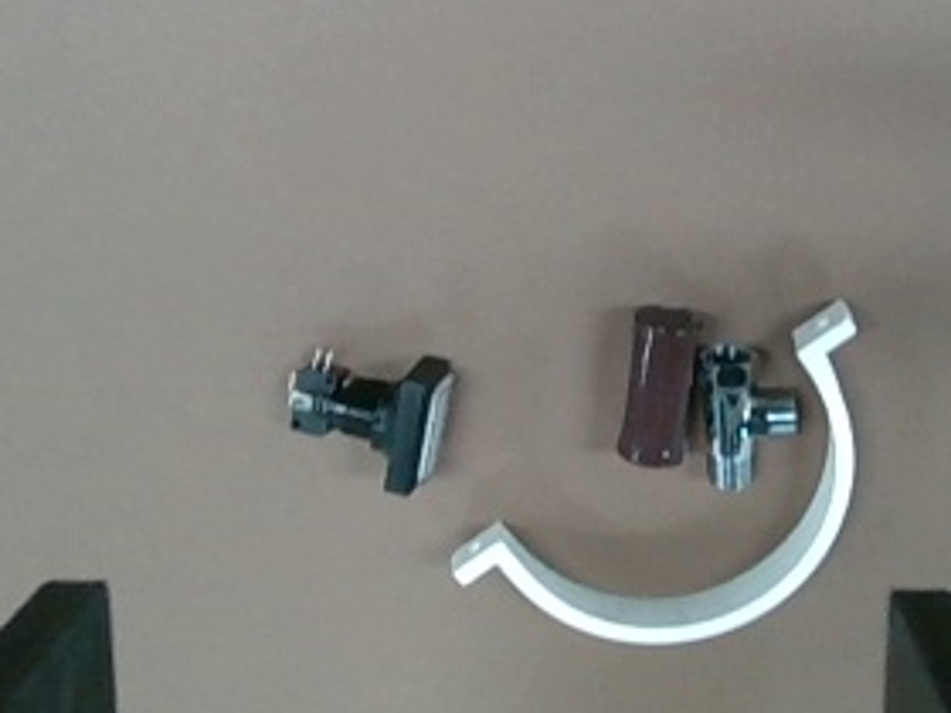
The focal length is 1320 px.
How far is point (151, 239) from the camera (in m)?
0.544
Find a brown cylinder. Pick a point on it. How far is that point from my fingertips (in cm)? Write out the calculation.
Where the fingertips would meet: at (498, 661), depth ≈ 16.4 cm
Brown cylinder: at (664, 334), depth ≈ 52.7 cm
Forward = object depth - fingertip depth = 52.7 - 16.4 = 36.3 cm
Right of the fingertips ≈ 4.3 cm
Down from the fingertips ≈ 0.6 cm
Straight-line distance = sqrt(forward^2 + right^2 + down^2) = sqrt(36.3^2 + 4.3^2 + 0.6^2) = 36.6 cm
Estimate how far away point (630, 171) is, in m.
0.537
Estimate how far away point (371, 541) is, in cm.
57.2
